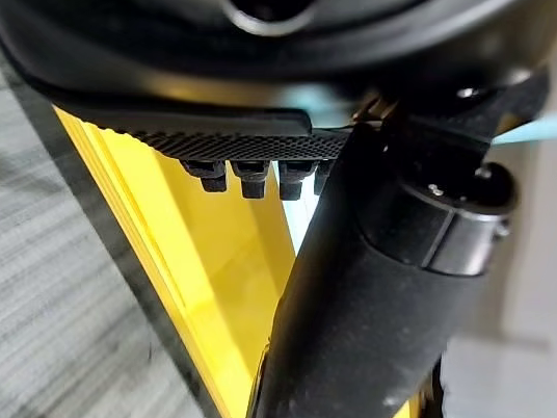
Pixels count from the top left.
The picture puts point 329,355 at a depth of 6.7 centimeters.
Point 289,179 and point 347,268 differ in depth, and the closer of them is point 347,268.
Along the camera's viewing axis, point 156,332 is 75.9 centimeters out.
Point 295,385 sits 7.4 centimeters from the camera.
